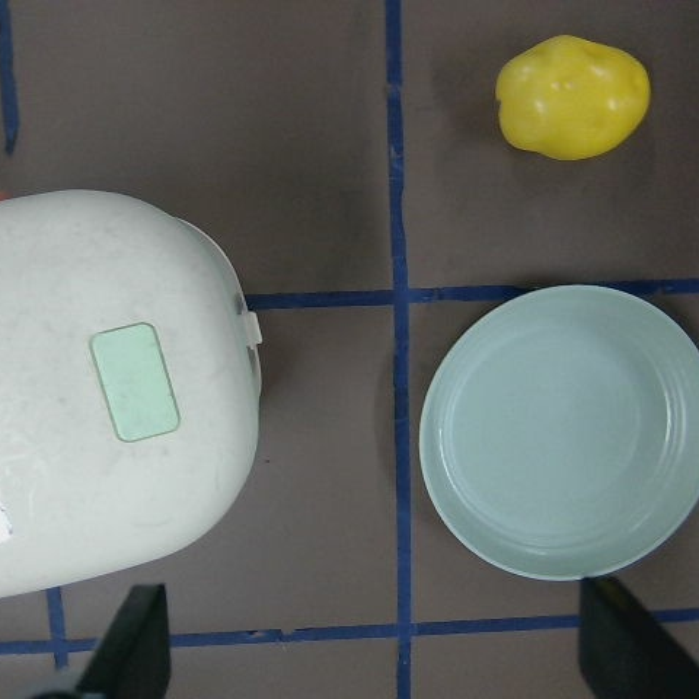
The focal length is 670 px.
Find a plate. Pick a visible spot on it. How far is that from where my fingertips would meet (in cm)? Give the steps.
Where the fingertips would meet: pixel (370, 598), depth ≈ 16.0 cm
Plate: pixel (570, 418), depth ≈ 46.1 cm
Ahead = object depth - fingertip depth = 46.1 - 16.0 = 30.1 cm
Right of the fingertips ≈ 15.7 cm
Down from the fingertips ≈ -0.9 cm
Distance = √(ahead² + right² + down²) = √(30.1² + 15.7² + (-0.9)²) = 34.0 cm
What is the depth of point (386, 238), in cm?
44.6
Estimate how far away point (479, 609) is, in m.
0.488
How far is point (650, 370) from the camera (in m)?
0.454
